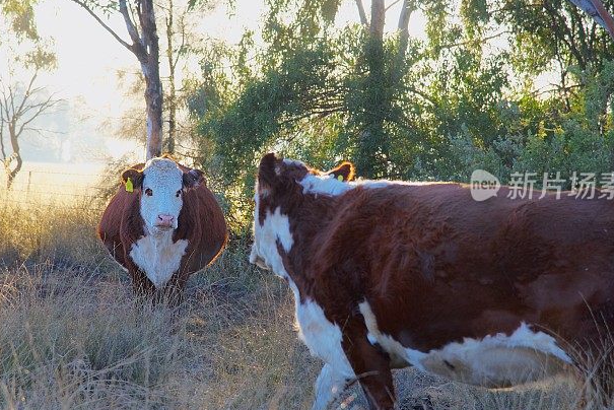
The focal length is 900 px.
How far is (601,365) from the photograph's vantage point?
404cm

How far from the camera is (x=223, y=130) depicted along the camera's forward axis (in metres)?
13.6

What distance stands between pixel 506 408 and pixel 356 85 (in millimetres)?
8146

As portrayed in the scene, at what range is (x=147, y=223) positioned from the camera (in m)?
9.22

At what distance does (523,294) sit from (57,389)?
280cm

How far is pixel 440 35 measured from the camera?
16.3 meters

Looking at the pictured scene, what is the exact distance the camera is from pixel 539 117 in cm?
1130

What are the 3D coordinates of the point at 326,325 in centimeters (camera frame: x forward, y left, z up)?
(499, -11, -67)

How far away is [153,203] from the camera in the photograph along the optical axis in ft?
30.0

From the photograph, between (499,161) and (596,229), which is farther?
(499,161)

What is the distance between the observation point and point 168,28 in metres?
20.8

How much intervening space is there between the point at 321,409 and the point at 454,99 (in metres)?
7.72

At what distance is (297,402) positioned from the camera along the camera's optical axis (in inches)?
225

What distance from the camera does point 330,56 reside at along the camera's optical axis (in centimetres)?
1327

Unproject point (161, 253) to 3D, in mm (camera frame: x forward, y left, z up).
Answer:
(9415, 1529, -508)

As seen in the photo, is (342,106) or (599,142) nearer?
(599,142)

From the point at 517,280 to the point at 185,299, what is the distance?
601 cm

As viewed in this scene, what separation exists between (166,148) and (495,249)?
575 inches

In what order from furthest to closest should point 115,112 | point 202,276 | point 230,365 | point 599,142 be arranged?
point 115,112, point 202,276, point 599,142, point 230,365

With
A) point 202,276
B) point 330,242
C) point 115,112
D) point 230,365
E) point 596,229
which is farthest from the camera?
point 115,112

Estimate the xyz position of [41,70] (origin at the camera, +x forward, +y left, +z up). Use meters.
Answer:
(24.30, 7.28, 3.68)

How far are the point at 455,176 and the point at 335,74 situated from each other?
338cm

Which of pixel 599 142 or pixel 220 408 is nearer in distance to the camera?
pixel 220 408
